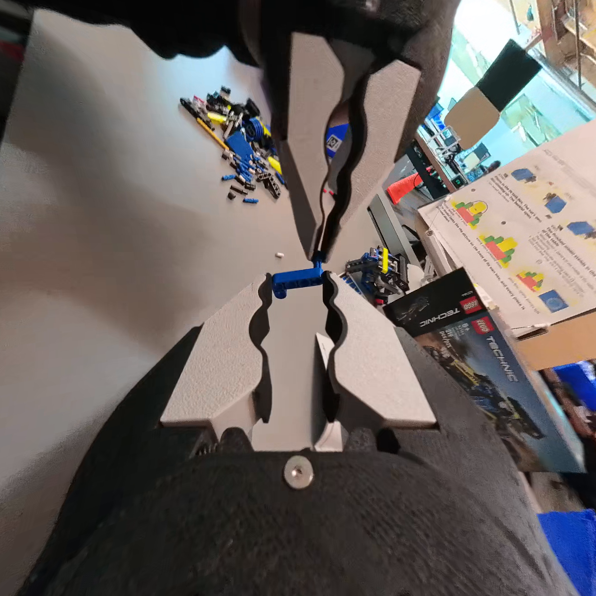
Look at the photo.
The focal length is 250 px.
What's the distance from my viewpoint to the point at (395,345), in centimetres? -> 8.5 cm
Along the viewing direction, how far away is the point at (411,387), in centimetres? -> 7.1 cm
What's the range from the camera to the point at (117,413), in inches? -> 2.5 in
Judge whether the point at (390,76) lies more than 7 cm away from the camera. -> yes
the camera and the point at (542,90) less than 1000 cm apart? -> yes
